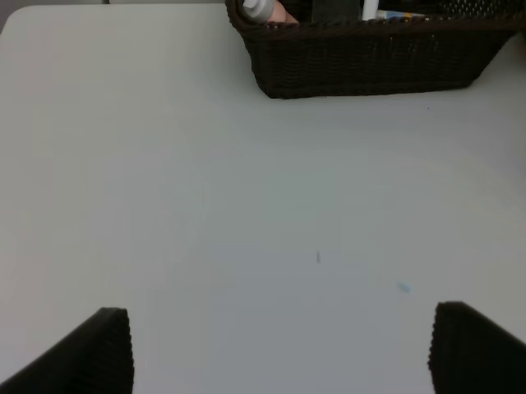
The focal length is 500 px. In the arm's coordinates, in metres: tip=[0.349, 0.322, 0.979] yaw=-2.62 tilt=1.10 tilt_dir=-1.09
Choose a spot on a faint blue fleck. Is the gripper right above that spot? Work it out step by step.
Faint blue fleck: at (402, 287)
Spot straight below the gripper: below the image
Offset right in the image: about 0.127 m
Offset up in the image: about 0.151 m
Image right, in the arm's axes = (cos(yaw), sin(yaw)) = (cos(-2.62), sin(-2.62)) = (-0.867, -0.498)
Image up, in the arm's axes = (-sin(yaw), cos(yaw)) = (0.498, -0.867)
Move = offset right * image right + offset up * image up = 0.127 * (-0.867, -0.498) + 0.151 * (0.498, -0.867) = (-0.035, -0.194) m
New position = tip + move = (0.349, 0.322) + (-0.035, -0.194) = (0.314, 0.128) m
Distance to move = sqrt((-0.035)^2 + (-0.194)^2) = 0.197 m
Lined up (within 0.02 m)? 0.197 >= 0.02, so no
